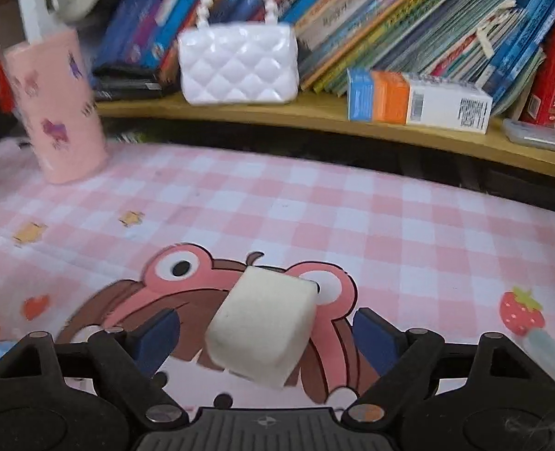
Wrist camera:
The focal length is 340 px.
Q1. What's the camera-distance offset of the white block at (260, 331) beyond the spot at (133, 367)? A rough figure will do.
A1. 9 cm

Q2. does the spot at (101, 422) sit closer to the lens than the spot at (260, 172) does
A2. yes

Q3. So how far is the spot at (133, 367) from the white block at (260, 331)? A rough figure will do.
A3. 9 cm

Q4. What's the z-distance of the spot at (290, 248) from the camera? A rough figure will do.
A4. 24 cm

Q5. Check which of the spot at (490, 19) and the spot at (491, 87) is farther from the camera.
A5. the spot at (491, 87)

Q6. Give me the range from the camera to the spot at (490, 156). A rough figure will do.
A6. 28 cm

